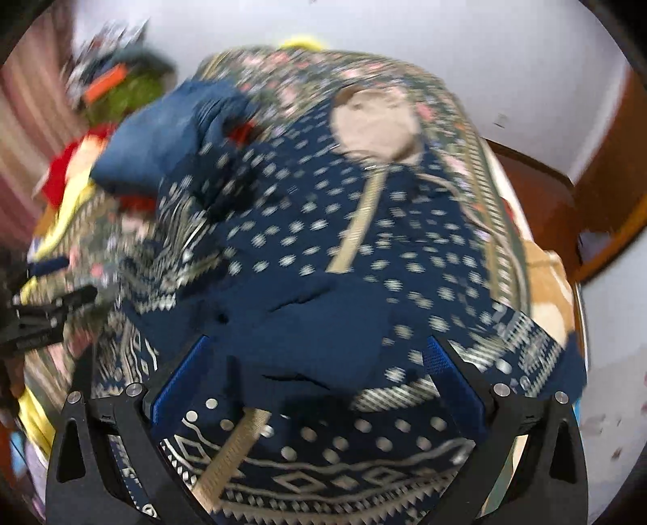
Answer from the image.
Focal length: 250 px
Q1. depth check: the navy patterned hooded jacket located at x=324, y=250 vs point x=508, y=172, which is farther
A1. Point x=508, y=172

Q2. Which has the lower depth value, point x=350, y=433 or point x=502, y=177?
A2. Point x=350, y=433

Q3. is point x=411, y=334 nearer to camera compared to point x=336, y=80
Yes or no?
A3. Yes

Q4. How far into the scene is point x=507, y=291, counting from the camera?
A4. 0.214 m

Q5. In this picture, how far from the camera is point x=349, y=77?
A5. 0.448 m

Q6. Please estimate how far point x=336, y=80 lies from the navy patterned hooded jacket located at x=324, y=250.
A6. 0.470 m

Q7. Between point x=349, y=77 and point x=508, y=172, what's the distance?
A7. 1.263 m

